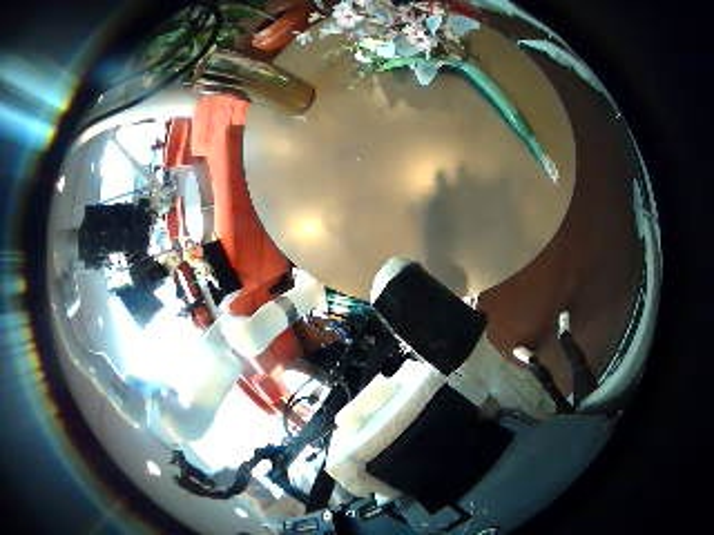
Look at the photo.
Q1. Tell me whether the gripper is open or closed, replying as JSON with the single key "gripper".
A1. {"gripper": "open"}

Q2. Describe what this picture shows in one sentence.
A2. A fisheye view shows a round tan surface with pale flowers and greenery near its edge, black and white robotic parts in the foreground, and a bright, cluttered room to the left.

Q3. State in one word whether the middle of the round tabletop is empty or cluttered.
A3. Empty

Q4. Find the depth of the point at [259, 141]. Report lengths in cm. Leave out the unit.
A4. 40.7

